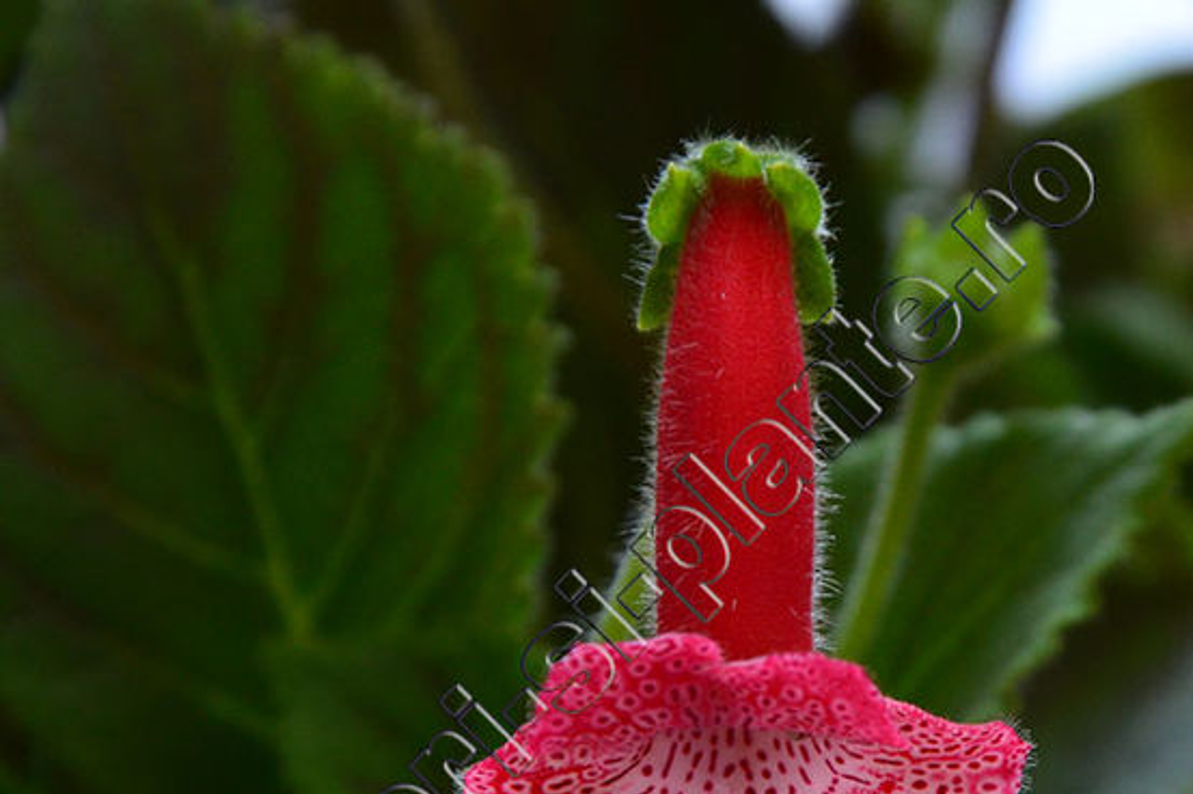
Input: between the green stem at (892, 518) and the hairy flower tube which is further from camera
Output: the green stem
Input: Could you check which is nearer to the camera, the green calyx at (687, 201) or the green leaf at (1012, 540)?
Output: the green calyx
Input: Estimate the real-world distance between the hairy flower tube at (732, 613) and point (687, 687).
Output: ~8mm
